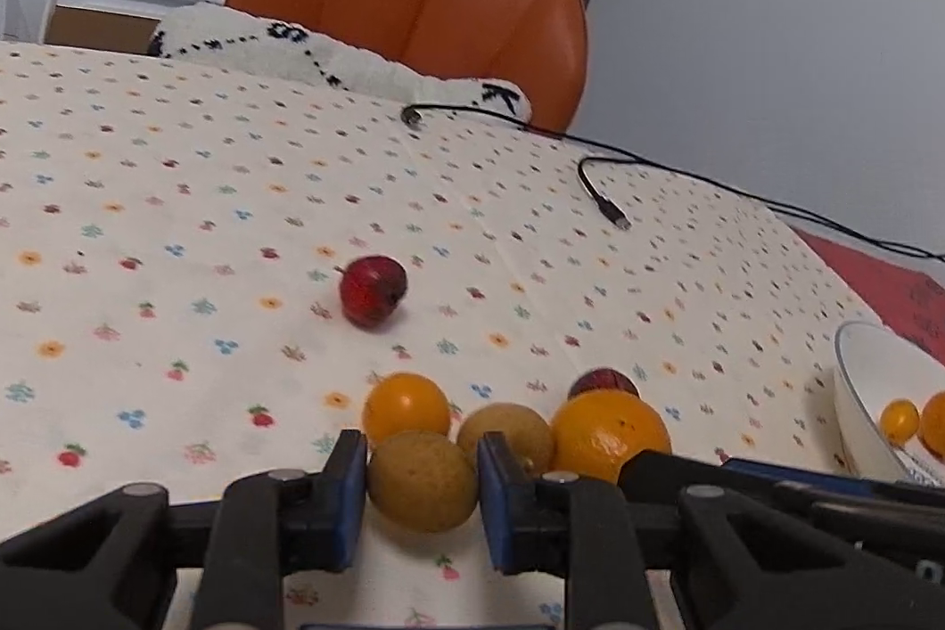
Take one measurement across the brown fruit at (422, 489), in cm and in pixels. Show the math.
Real size ≈ 2.3 cm
Opposite edges: (422, 431), (422, 534)
Size in pixels = 534 − 431 = 103 px
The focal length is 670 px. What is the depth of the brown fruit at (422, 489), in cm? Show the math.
Depth = focal length × real size ÷ size in pixels = 670 × 2.3 ÷ 103 = 15.0 cm
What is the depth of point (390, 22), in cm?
85.5
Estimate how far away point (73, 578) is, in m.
0.07
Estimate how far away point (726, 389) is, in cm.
29.1
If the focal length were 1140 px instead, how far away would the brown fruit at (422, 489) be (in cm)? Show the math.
Depth = focal length × real size ÷ size in pixels = 1140 × 2.3 ÷ 103 = 25.5 cm
